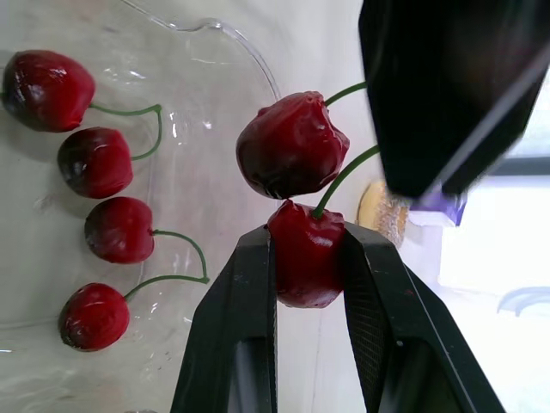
**Which is further into the scene, the spot at 403,207 or the spot at 166,202?**
the spot at 403,207

**Tell me the distance between the camera and the spot at 115,314. Roughly is fine.**
0.15m

**The spot at 142,290 or the spot at 403,231, farther from camera?**
the spot at 403,231

**Depth-wise, the spot at 534,194 or the spot at 159,255: which comes first?**
the spot at 159,255

**If you stretched a string from the spot at 159,255 straight to the spot at 142,290, how long would it be? Roughly is fine.**
0.02m

